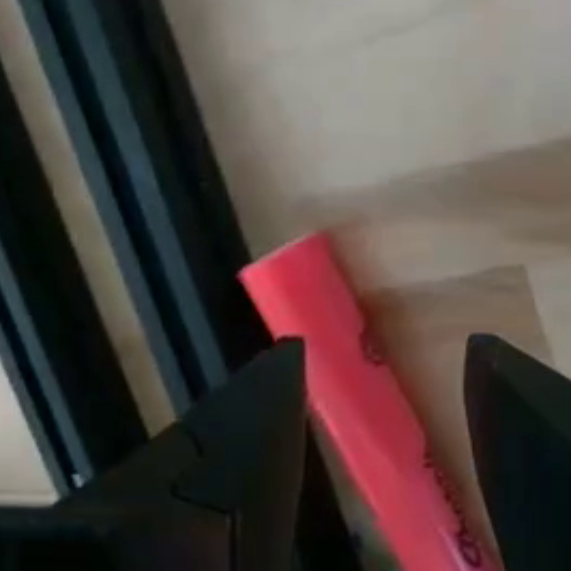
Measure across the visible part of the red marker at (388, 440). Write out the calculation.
Physical size ≈ 1.8 cm
Edge pixels: (344, 464), (420, 424)
Size in the image = √((420 − 344)² + (464 − 424)²) = 86 px
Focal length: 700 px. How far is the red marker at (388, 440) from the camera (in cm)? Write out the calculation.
Depth = focal length × physical size / size in the image = 700 × 1.8 / 86 = 14.7 cm
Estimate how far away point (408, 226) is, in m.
0.136
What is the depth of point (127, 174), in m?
0.154
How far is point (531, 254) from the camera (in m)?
0.126
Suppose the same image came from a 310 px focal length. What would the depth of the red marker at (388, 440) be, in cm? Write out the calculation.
Depth = focal length × physical size / size in the image = 310 × 1.8 / 86 = 6.5 cm
